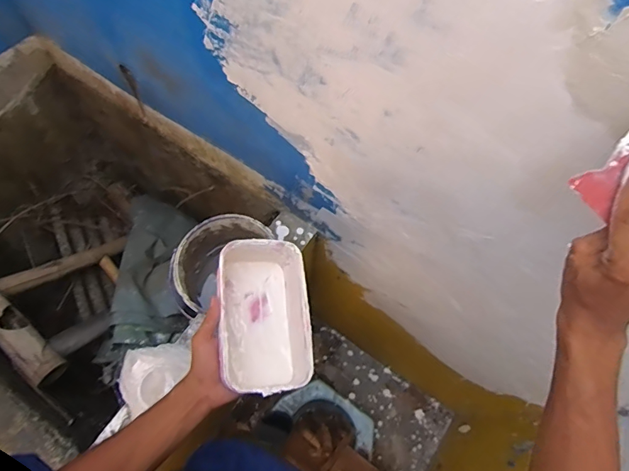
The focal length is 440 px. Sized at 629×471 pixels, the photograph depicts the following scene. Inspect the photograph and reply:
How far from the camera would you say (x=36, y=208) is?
128.4 centimetres

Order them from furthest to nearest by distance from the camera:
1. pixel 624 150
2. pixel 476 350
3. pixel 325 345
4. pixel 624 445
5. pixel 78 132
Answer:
pixel 325 345 > pixel 78 132 > pixel 476 350 > pixel 624 445 > pixel 624 150

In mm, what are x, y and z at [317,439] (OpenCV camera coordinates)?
(8, 726, 1561)

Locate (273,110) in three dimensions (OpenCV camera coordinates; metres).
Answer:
(-0.066, -0.198, 0.689)

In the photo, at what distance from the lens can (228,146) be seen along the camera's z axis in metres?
0.953

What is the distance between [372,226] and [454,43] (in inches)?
17.13

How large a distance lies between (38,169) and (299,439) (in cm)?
126.6

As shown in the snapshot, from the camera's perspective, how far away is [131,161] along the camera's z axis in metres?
1.718

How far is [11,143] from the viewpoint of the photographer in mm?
1172

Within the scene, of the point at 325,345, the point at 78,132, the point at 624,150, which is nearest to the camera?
the point at 624,150

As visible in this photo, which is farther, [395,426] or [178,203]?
[395,426]

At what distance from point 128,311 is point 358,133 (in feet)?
2.643

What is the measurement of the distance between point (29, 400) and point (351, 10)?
0.947m

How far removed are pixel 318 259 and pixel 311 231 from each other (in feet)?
2.210

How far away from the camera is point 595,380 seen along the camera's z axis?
0.383 meters

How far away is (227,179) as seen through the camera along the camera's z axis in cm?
111.2

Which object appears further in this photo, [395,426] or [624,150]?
[395,426]

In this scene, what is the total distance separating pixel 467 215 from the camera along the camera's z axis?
0.611 metres

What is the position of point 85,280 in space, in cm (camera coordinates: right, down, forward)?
(-72.8, 14.3, 134.9)

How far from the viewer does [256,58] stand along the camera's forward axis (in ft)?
1.988

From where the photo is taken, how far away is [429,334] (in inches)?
43.74

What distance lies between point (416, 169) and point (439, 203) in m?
0.068

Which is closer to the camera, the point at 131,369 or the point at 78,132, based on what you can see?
the point at 131,369
